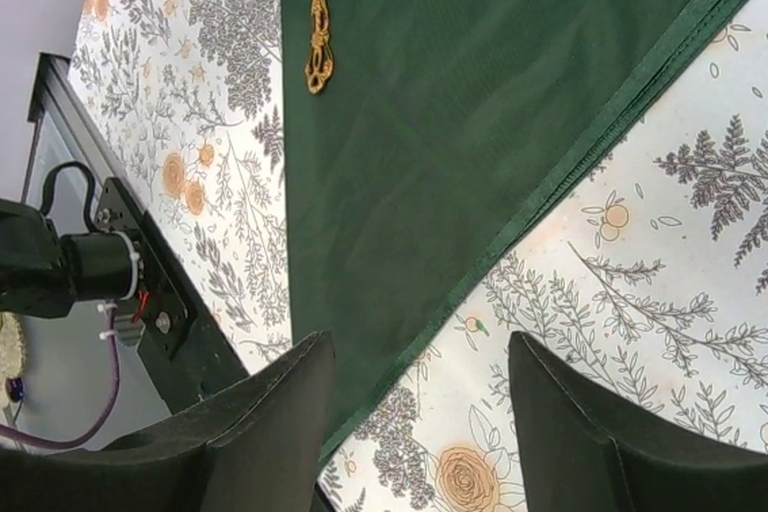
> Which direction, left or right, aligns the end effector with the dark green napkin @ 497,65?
right
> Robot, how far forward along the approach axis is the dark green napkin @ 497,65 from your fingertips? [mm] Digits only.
169
